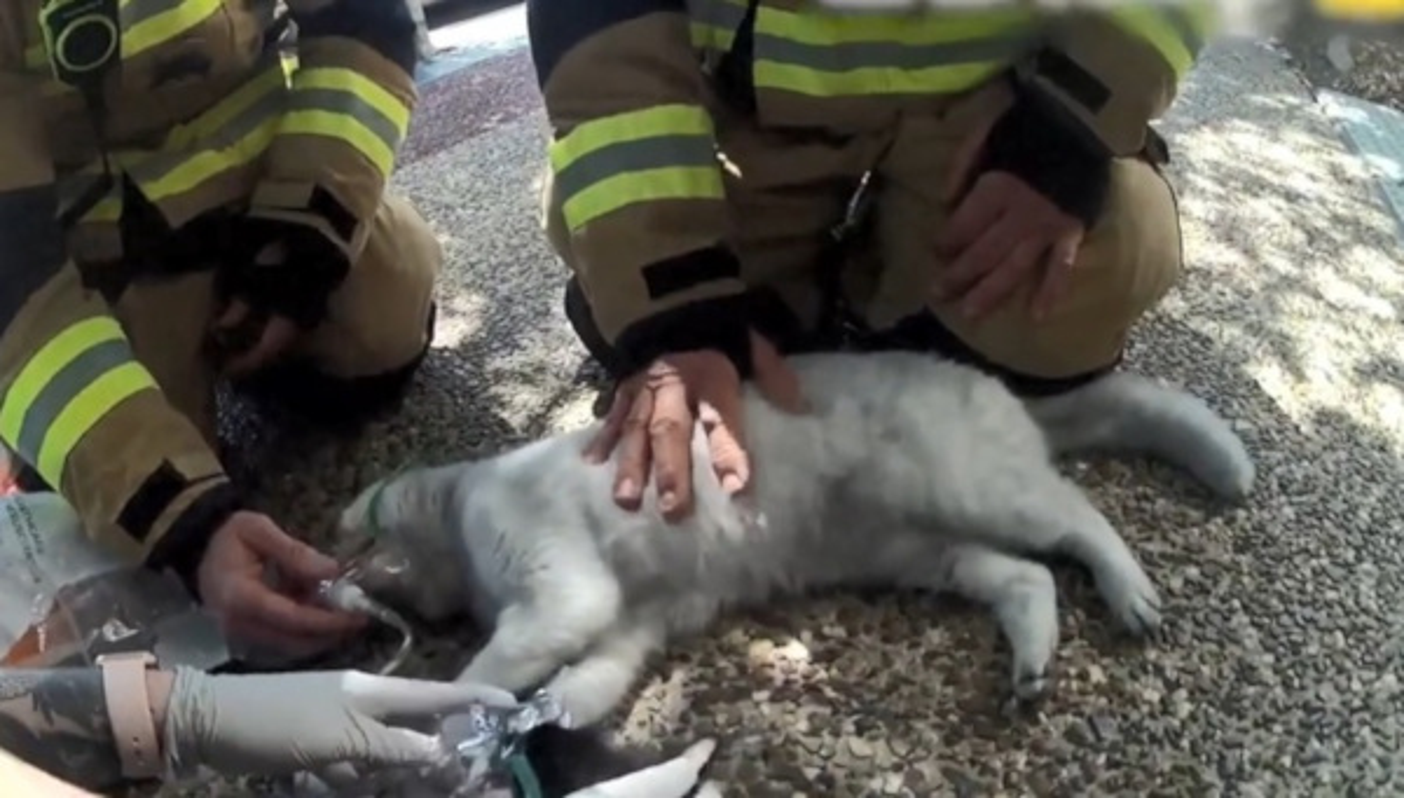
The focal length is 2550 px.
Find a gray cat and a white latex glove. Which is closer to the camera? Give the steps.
Gray cat: at (799, 520), depth ~ 163.4 cm
White latex glove: at (307, 719), depth ~ 146.7 cm
Comparison: 146.7 < 163.4
Closer to the camera: white latex glove
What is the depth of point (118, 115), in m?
1.719
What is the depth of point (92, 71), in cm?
165.5
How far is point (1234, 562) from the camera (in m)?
1.680
